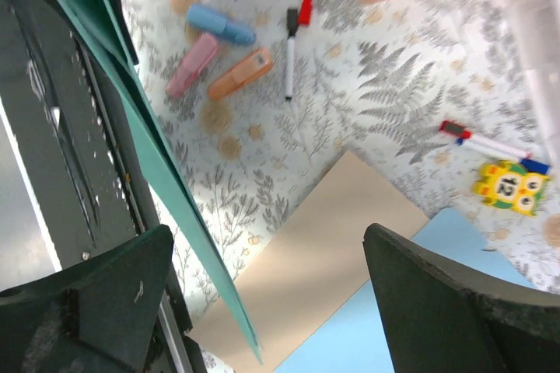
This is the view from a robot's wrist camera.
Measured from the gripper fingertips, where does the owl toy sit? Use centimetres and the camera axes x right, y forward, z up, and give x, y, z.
(27.3, 22.7, 2.2)

